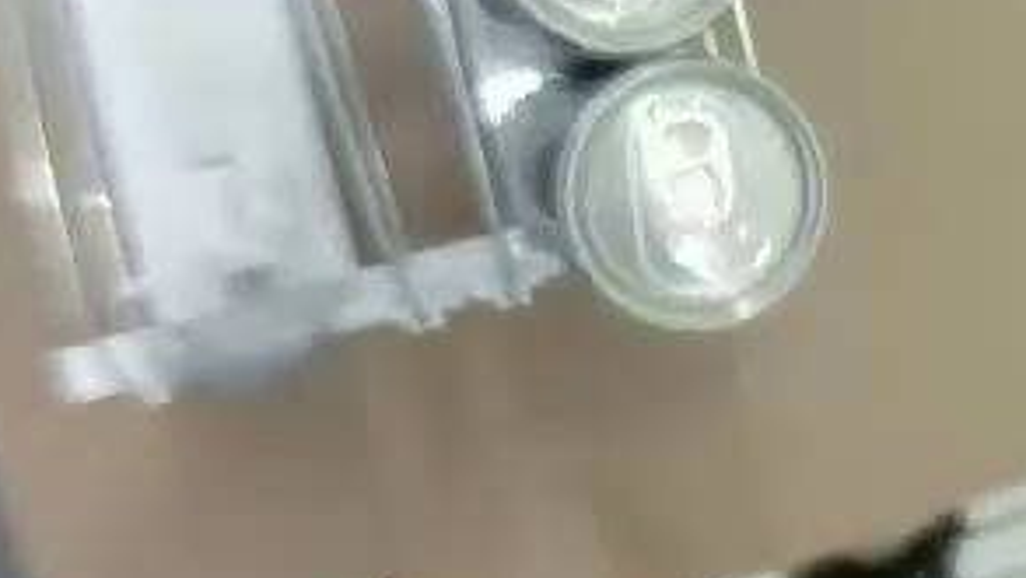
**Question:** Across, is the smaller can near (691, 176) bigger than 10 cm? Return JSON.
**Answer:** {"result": false}

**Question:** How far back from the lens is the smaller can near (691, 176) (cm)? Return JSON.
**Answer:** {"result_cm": 25.7}

